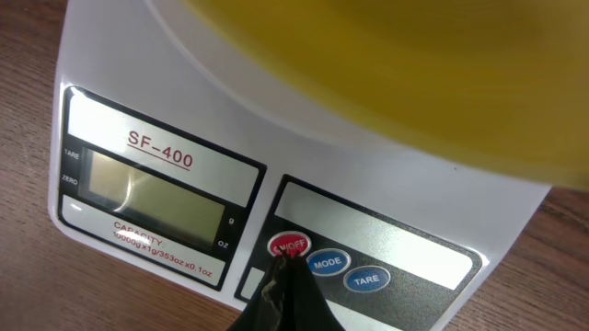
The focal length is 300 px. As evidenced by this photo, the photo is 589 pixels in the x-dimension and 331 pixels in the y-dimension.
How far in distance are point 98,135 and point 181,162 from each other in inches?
1.17

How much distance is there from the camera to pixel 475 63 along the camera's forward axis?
0.283ft

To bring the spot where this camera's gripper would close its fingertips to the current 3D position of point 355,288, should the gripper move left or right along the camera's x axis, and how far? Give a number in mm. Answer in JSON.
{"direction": "right", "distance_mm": 22}

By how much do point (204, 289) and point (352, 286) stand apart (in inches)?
2.20

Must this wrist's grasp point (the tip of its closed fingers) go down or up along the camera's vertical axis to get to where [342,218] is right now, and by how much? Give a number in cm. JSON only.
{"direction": "up", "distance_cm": 1.7}

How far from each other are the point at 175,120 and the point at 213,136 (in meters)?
0.013

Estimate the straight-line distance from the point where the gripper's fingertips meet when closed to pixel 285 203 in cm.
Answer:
2.2

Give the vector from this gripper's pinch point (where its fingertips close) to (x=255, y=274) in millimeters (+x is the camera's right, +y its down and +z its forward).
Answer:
(-14, 6, 13)

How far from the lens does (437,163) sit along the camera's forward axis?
0.086m

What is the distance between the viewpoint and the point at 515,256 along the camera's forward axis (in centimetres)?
11.4

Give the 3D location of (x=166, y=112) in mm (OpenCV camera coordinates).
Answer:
(-40, -16, 92)

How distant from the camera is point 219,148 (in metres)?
0.093

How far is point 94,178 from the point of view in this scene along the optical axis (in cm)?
10.4

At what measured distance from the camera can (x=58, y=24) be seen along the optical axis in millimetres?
111

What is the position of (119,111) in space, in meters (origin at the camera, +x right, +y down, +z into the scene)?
(-0.056, -0.017, 0.094)

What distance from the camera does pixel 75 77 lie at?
0.304ft

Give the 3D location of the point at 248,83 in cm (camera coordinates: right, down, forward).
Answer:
(-1.2, -2.1, 7.7)

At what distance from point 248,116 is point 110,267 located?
103mm

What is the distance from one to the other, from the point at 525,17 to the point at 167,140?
0.113 m

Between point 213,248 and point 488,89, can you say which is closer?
point 488,89

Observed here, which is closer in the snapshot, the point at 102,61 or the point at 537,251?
the point at 102,61

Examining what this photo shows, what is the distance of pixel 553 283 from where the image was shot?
0.115 m

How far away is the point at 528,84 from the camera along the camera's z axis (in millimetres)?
84
